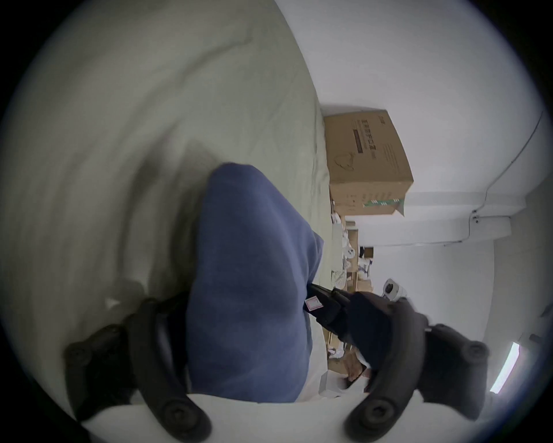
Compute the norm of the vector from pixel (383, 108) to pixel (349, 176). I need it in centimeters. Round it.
Approximately 66 centimeters

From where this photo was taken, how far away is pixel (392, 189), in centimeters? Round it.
Approximately 77 centimeters

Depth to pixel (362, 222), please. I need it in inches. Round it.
Approximately 110 inches

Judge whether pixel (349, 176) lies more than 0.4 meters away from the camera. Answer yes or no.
Yes

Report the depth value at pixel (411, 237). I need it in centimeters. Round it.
Approximately 247 centimeters

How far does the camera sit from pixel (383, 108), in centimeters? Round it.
Approximately 81 centimeters

